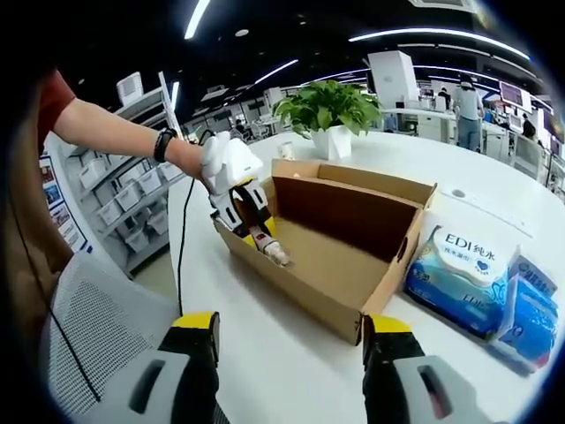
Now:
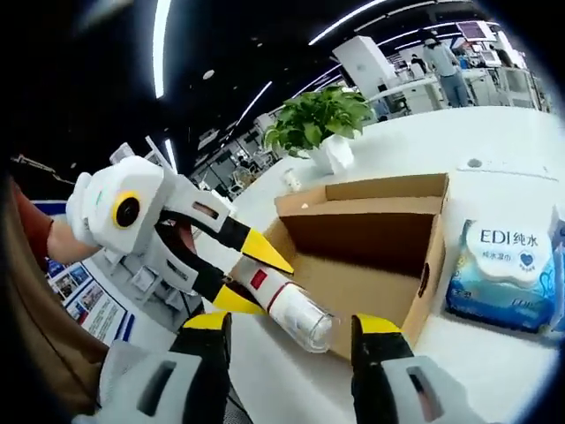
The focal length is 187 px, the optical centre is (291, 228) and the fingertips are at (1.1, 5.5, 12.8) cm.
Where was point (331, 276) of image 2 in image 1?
[307, 241]
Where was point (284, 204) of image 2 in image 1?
[279, 167]
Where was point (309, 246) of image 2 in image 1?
[291, 212]
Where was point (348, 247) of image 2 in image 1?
[329, 220]
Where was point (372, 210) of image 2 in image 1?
[363, 189]
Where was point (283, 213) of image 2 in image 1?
[277, 174]
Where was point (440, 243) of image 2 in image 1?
[416, 230]
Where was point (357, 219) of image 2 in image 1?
[347, 195]
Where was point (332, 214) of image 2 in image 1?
[326, 184]
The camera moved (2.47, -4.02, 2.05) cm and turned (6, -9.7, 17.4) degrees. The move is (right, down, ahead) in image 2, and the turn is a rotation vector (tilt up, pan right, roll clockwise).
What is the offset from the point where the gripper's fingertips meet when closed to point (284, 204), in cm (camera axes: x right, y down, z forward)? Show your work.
In image 1: (279, 167)
Lens distortion: too large to triangulate
Estimated depth ≈ 37.5 cm
Right of the camera = (x − centre x) × depth ÷ focal length = (284 − 291) × 37.5 ÷ 187 = -1.4 cm
Down from the camera = (y − centre y) × depth ÷ focal length = (204 − 228) × 37.5 ÷ 187 = -4.8 cm
From the fingertips = (right, down, depth) − fingertips = (-1.4, -4.8, 37.5) − (1.1, 5.5, 12.8) = (-2.5, -10.3, 24.7) cm
Would the fingertips close on that exact spot? no
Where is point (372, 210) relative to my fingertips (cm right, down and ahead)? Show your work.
In image 1: (363, 189)
Lens distortion: too large to triangulate
Estimated depth ≈ 20.9 cm
Right of the camera ≈ 9.9 cm
Down from the camera ≈ -2.1 cm
From the fingertips = (right, down, depth) − fingertips = (9.9, -2.1, 20.9) − (1.1, 5.5, 12.8) = (8.8, -7.6, 8.1) cm
Would the fingertips close on that exact spot? no
